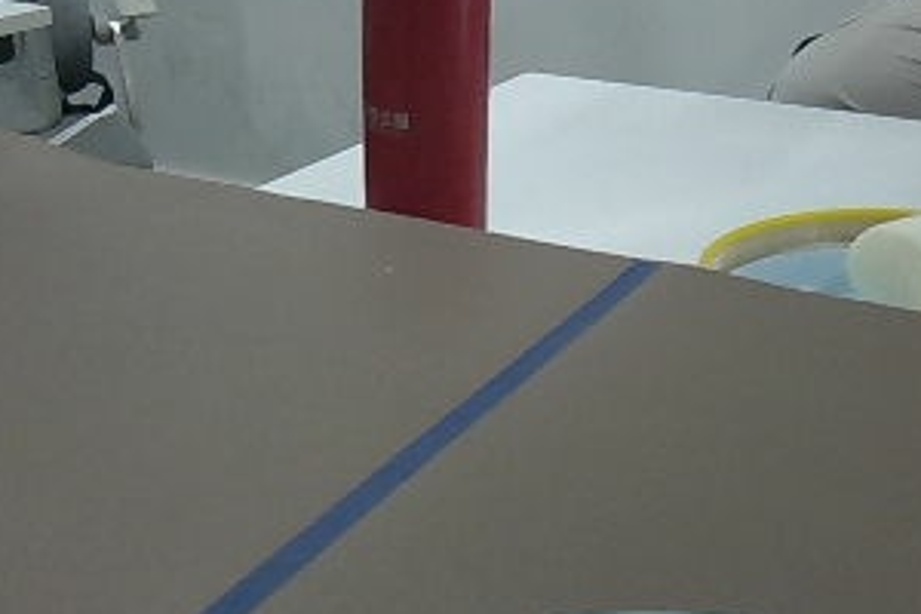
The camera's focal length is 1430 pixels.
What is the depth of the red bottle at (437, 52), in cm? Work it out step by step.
Real size ≈ 6.0 cm
Edge pixels: (363, 52), (486, 52)
Apparent size = 486 - 363 = 123 px
Distance = focal length × real size / apparent size = 1430 × 6.0 / 123 = 69.8 cm
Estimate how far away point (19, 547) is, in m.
0.36
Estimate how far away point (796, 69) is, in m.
1.35
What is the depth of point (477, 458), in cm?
40.8
